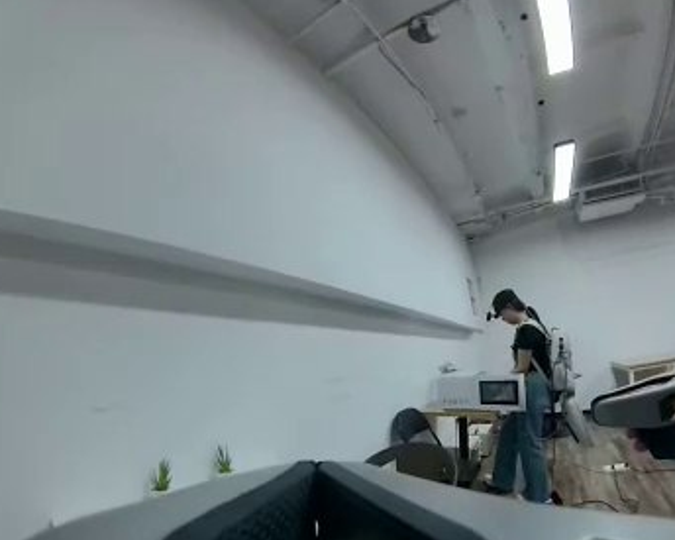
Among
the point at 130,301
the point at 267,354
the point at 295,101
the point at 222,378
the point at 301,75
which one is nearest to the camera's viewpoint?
the point at 130,301

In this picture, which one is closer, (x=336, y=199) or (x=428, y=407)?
(x=336, y=199)

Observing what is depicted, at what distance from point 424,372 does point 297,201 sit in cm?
189.3

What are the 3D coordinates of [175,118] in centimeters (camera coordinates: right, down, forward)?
(-52.4, -52.2, 88.0)

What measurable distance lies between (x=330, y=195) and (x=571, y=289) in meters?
4.52

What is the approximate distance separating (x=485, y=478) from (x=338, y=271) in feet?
7.37

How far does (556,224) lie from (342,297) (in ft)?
15.26

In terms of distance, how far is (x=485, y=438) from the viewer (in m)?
2.66

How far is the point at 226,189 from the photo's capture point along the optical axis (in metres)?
0.98

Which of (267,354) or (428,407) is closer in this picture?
(267,354)

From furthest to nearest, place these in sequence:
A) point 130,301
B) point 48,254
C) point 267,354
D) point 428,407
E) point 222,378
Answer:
1. point 428,407
2. point 267,354
3. point 222,378
4. point 130,301
5. point 48,254

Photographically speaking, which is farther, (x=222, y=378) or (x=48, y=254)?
(x=222, y=378)

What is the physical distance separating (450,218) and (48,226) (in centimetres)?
439.3

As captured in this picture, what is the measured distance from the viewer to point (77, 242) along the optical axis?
64.0cm

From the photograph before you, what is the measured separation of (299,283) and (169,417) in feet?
2.39

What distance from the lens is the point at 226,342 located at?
39.05 inches

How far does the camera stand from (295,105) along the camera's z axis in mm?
1535

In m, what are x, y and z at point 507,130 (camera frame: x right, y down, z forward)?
(1.844, -1.567, 2.972)

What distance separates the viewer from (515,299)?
6.876ft

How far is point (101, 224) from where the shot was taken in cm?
61.1

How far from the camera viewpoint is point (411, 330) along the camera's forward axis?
2390mm

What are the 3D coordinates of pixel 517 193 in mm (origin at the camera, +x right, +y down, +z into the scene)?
(2658, -1200, 4120)

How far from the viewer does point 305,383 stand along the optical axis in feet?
4.10
